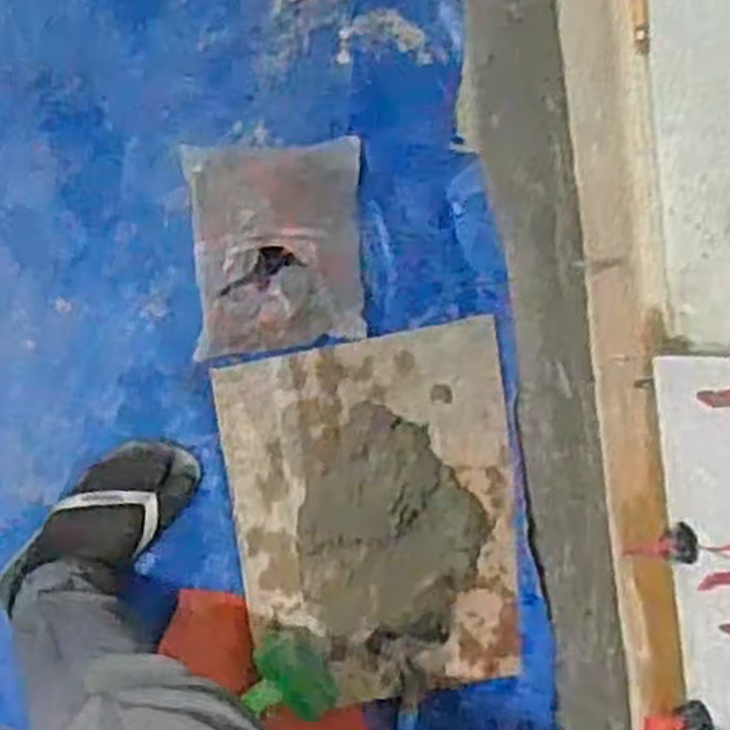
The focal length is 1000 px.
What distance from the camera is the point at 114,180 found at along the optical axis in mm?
1140

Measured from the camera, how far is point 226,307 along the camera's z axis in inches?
45.58

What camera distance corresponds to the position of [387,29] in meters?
1.21

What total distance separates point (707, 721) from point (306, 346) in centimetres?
55.6

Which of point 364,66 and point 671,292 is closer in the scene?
point 671,292

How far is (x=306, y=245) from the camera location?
114.1 cm

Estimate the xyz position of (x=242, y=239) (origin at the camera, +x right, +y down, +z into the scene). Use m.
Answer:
(-0.141, -0.141, 1.141)

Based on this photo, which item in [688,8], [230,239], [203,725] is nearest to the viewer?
[203,725]

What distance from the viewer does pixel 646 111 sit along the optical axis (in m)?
0.85

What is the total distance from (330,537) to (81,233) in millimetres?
461

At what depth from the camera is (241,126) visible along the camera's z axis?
1.18m

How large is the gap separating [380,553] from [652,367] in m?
0.45

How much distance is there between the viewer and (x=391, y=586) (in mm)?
1209

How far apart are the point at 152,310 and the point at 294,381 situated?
18.7 cm

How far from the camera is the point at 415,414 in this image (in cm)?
122.0

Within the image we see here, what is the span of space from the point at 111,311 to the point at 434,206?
0.40m

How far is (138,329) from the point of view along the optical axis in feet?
3.81

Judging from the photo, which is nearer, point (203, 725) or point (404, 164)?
point (203, 725)

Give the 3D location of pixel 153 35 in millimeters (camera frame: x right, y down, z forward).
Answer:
(-241, -371, 1142)

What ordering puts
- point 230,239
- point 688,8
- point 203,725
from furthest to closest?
point 230,239, point 688,8, point 203,725

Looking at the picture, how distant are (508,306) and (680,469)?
0.39m

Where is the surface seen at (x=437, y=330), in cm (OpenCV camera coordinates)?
(8.0, -3.8, 120.7)
